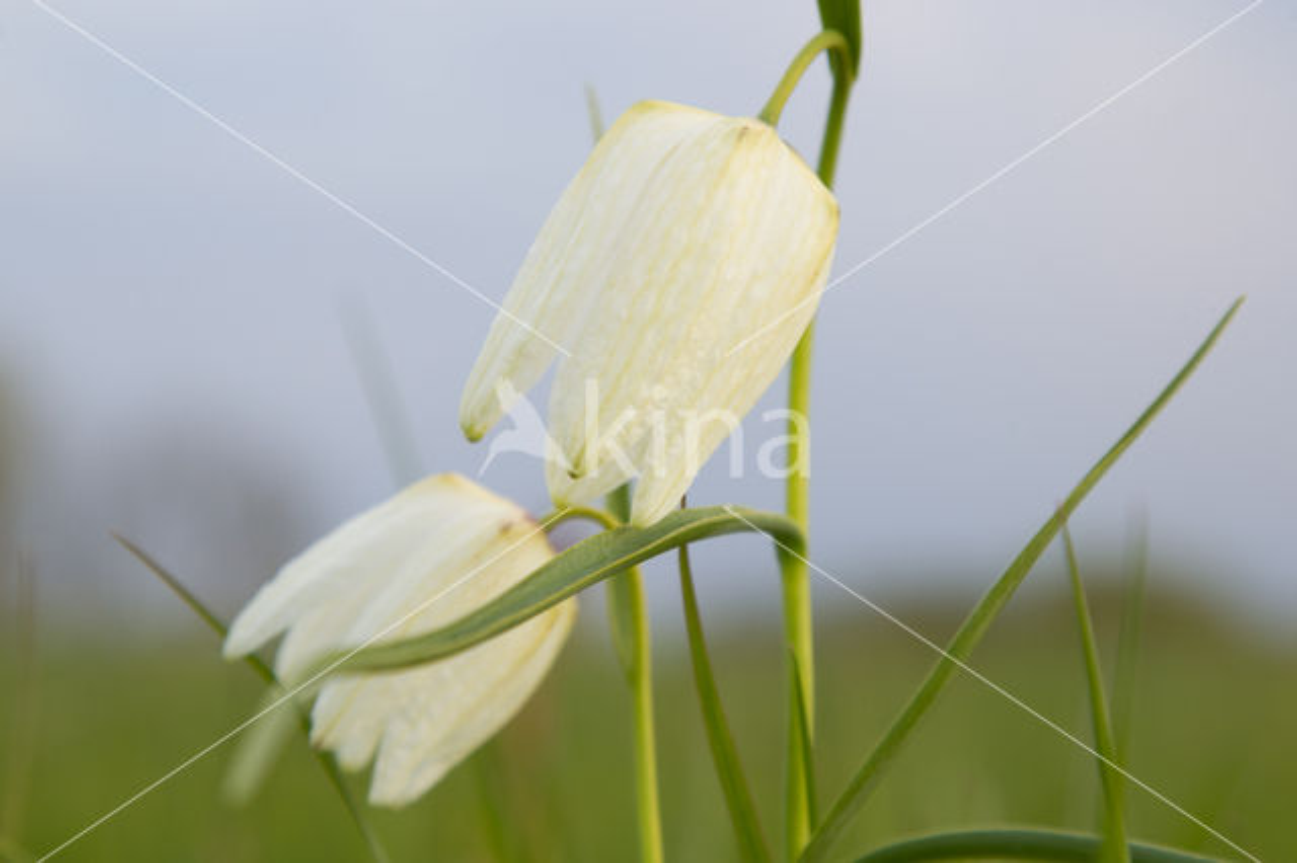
Camera distance of the green stem near column 803, row 511?
around 199 millimetres
Camera distance of the flower petal near column 570, row 260?
around 186 millimetres
Camera distance of the narrow green leaf near column 570, row 580?
around 169 millimetres
Camera distance of the curved stem near column 801, row 69?
around 196 millimetres
Camera distance of the drooping flower bell near column 659, row 300?
around 182 millimetres
Camera distance of the spot at column 722, row 355?
around 181 millimetres
So how far away from us is the spot at column 469, row 556 in this picture?
around 207 millimetres
